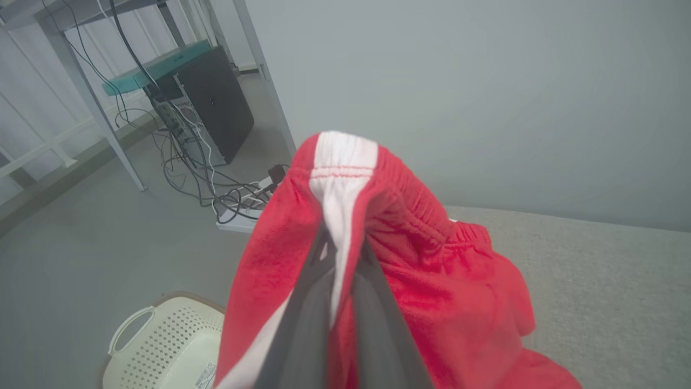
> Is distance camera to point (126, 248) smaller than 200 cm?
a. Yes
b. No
a
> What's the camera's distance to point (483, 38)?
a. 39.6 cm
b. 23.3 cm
a
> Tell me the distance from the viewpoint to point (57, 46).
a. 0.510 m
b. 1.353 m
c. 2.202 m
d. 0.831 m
d
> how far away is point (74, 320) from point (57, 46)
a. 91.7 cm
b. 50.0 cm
a
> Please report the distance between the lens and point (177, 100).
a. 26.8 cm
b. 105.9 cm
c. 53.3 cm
b
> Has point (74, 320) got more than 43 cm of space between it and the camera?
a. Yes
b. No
a
